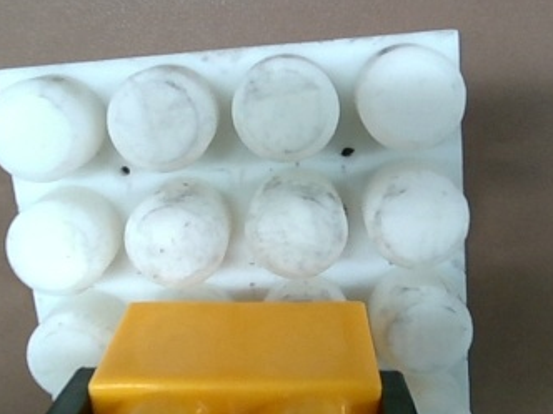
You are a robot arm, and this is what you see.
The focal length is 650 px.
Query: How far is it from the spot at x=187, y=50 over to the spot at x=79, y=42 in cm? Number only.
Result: 3.1
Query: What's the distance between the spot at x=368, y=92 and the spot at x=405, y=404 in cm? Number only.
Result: 7.5
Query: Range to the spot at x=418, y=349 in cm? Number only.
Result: 17.8
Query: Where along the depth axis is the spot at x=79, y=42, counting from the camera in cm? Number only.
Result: 18.1
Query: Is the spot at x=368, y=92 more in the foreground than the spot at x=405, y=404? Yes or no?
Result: no
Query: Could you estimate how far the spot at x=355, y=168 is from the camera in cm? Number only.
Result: 18.1
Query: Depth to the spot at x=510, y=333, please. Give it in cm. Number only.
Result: 20.3
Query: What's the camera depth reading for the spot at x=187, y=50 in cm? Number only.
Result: 18.1
